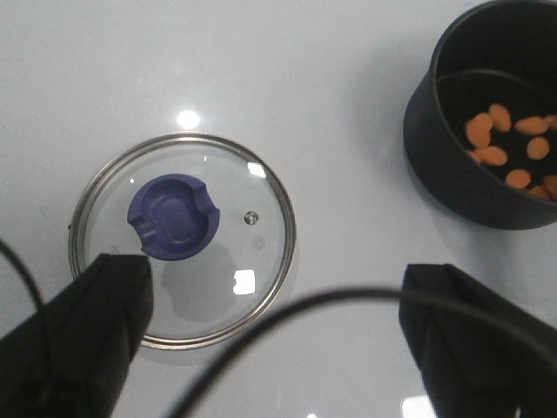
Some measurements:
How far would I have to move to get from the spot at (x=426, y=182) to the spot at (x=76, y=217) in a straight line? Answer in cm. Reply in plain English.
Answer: Straight-line distance, the spot at (x=426, y=182) to the spot at (x=76, y=217): 27.9 cm.
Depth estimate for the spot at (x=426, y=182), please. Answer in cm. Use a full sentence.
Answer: Relative to the camera, the spot at (x=426, y=182) sits at a depth of 35.2 cm.
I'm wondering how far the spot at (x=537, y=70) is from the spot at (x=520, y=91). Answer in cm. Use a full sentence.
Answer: A string stretched from the spot at (x=520, y=91) to the spot at (x=537, y=70) would measure 2.3 cm.
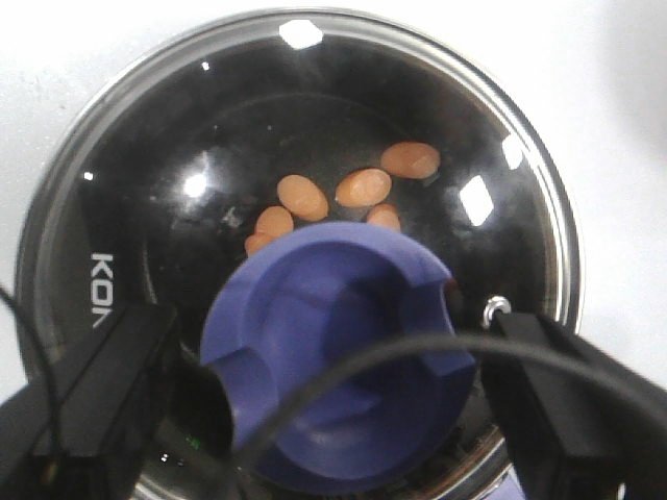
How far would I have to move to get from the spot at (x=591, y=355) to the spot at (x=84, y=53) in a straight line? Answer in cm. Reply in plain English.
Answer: Straight-line distance, the spot at (x=591, y=355) to the spot at (x=84, y=53): 22.0 cm.
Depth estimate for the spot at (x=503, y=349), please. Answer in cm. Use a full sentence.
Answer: Relative to the camera, the spot at (x=503, y=349) sits at a depth of 9.2 cm.
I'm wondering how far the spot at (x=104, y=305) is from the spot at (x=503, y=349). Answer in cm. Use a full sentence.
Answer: A string stretched from the spot at (x=503, y=349) to the spot at (x=104, y=305) would measure 14.9 cm.
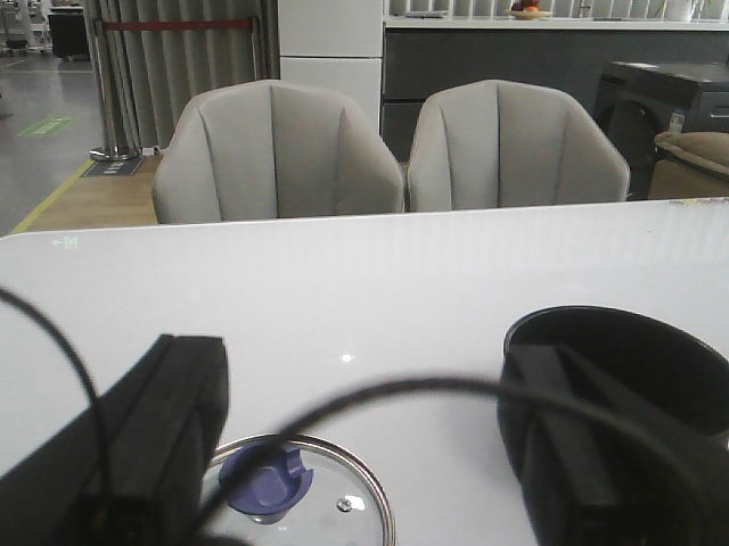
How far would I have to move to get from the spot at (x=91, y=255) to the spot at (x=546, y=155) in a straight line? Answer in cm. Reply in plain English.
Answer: Straight-line distance, the spot at (x=91, y=255) to the spot at (x=546, y=155): 91.3 cm.
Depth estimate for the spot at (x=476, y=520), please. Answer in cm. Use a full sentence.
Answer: Relative to the camera, the spot at (x=476, y=520) sits at a depth of 40.7 cm.
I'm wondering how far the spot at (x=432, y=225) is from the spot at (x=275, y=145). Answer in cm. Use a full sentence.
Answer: A string stretched from the spot at (x=275, y=145) to the spot at (x=432, y=225) would measure 42.1 cm.
